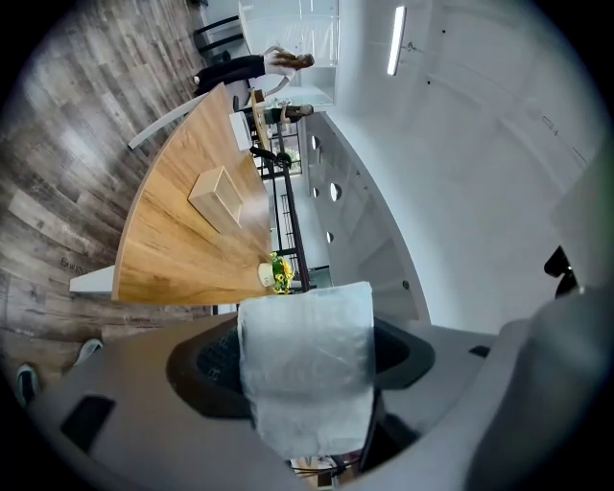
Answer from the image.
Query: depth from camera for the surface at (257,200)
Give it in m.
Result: 0.935 m
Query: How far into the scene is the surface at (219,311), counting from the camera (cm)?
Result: 122.6 cm
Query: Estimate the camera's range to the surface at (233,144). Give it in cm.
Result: 60.5 cm
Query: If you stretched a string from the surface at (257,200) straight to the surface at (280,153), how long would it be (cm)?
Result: 61.7 cm
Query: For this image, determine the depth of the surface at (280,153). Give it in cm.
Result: 121.2 cm
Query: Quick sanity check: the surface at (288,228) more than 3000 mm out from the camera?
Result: yes
